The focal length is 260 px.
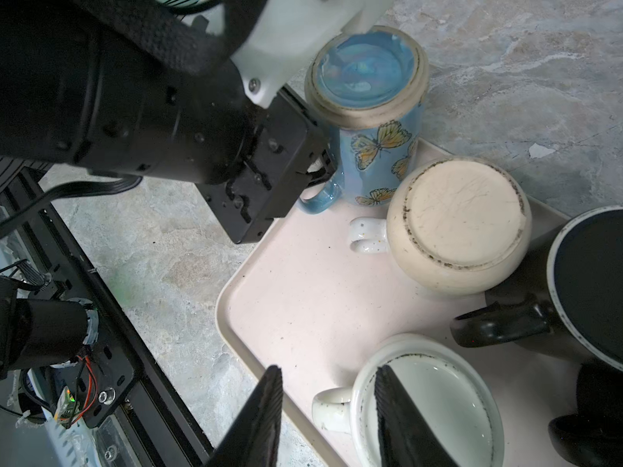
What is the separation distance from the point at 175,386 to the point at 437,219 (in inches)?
11.50

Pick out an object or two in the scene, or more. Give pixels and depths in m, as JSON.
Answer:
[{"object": "blue mug", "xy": [371, 133], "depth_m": 0.165}, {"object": "tray", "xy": [298, 291], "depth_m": 0.266}, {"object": "black mug", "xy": [622, 291], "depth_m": 0.120}, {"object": "cream mug", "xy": [457, 226], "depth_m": 0.154}, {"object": "white mug", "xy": [428, 404], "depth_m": 0.144}]

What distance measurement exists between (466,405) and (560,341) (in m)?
0.060

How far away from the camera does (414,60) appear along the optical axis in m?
0.161

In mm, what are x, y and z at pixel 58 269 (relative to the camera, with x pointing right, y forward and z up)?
(-325, 361, -42)

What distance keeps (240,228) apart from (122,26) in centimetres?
7.6

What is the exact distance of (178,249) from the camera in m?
0.326

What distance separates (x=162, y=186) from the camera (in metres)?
0.360

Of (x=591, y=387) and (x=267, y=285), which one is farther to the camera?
(x=267, y=285)

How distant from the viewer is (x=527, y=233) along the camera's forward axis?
0.143m

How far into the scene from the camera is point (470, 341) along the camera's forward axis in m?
0.156

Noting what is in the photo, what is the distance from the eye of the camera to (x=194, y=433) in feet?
0.858

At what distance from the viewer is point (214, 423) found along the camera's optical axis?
0.849ft

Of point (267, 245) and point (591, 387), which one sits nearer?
point (591, 387)

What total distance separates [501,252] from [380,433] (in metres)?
0.112

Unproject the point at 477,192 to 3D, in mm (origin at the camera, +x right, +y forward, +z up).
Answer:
(101, 154, 24)

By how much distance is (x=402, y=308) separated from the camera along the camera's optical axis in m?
0.234

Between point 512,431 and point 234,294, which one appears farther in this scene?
point 234,294
